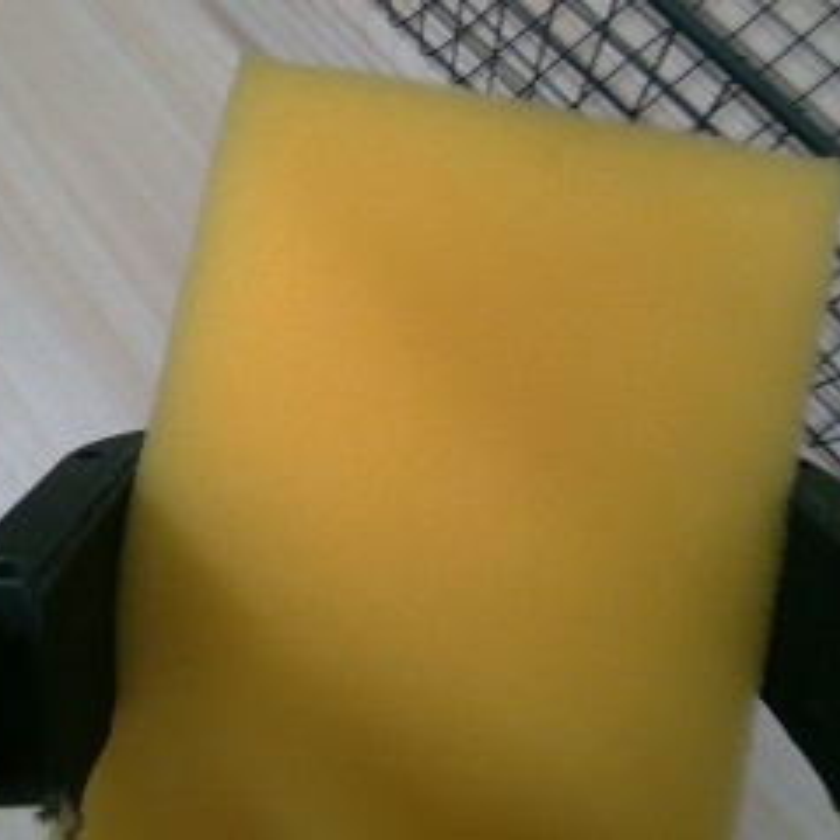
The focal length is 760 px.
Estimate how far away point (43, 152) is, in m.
0.217
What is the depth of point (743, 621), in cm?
7.9
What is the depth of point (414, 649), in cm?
7.8
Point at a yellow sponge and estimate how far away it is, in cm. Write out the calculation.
Position in the image: (470, 488)
Edge pixels: (150, 443), (778, 552)
Apparent span = √((778 - 150)² + (552 - 443)²) = 637 px
Physical span ≈ 6.8 cm
Distance = focal length · physical span / apparent span = 760 · 6.8 / 637 = 8.1 cm
